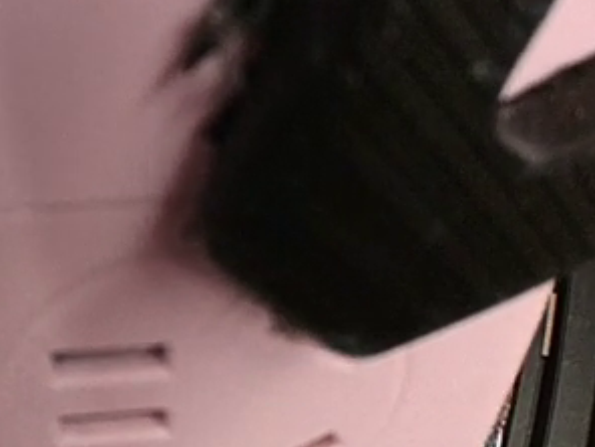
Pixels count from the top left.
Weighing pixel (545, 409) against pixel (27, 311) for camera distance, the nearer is pixel (27, 311).
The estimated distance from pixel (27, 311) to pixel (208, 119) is 1.7 cm.
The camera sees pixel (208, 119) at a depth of 3.6 cm.
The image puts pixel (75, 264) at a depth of 3.9 cm.
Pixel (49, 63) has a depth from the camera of 3.2 cm.
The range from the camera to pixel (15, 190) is 3.6 cm.
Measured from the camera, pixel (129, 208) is 3.8 cm away.
